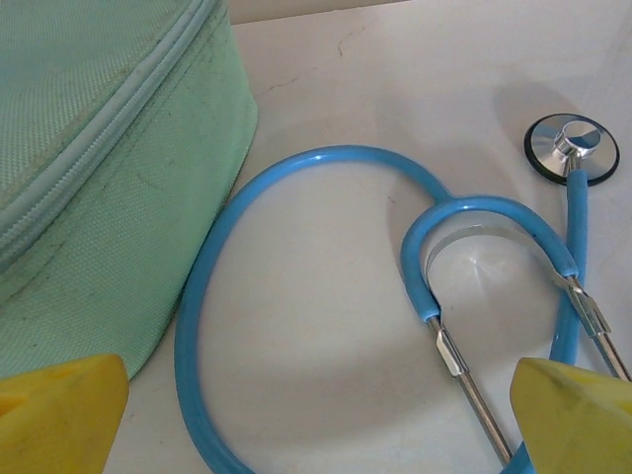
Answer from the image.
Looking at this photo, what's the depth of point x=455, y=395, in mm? about 145 mm
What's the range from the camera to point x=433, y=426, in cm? about 14 cm
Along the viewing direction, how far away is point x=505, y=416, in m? about 0.14 m
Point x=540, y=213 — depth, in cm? about 19 cm
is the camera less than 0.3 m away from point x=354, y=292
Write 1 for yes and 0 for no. 1
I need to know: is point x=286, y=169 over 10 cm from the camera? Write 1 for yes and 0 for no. 1
